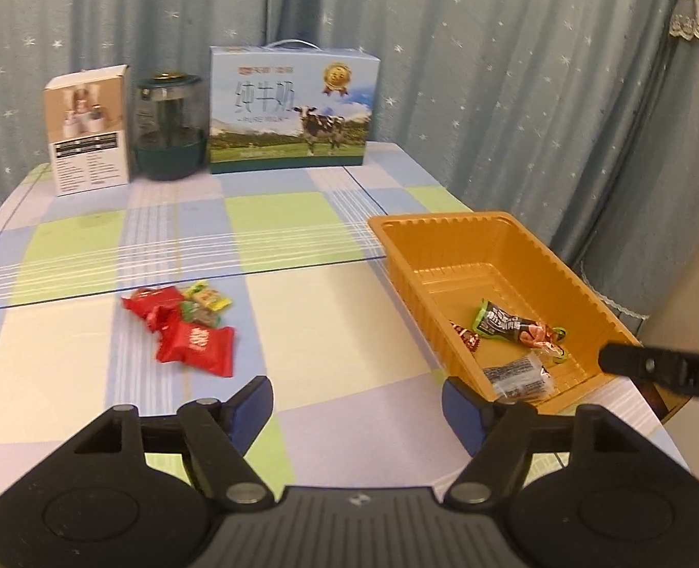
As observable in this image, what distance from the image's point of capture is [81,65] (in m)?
0.53

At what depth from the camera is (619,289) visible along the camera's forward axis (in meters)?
1.13

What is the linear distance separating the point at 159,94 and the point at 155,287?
0.31m

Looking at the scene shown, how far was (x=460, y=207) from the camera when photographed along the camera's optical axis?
61.3 centimetres

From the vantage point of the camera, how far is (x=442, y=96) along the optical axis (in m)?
0.85

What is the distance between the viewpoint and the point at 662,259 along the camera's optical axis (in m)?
0.98

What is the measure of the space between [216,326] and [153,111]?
37.5cm

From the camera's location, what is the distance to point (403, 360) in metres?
0.35

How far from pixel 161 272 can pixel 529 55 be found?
1.06 m

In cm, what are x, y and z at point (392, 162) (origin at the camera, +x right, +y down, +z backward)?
(8.4, -24.0, -72.5)

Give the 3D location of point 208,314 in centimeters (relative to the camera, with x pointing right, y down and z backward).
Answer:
(-13.0, 2.7, -33.7)

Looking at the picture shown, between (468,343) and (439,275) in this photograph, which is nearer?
(468,343)

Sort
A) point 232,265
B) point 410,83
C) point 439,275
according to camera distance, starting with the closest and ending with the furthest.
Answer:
point 232,265
point 439,275
point 410,83

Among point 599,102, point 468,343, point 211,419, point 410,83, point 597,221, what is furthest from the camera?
point 597,221

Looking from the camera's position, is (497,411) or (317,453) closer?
(497,411)

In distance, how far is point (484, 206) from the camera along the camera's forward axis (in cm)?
124.0

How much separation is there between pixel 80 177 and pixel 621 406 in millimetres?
811

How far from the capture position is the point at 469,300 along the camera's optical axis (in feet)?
1.43

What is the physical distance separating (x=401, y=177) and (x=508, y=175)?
2.160 feet

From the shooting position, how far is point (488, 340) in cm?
38.7

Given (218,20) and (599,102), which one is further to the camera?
(599,102)

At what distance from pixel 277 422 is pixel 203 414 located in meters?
0.21

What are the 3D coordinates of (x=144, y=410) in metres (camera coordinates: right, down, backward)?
(-0.169, 0.103, -0.270)
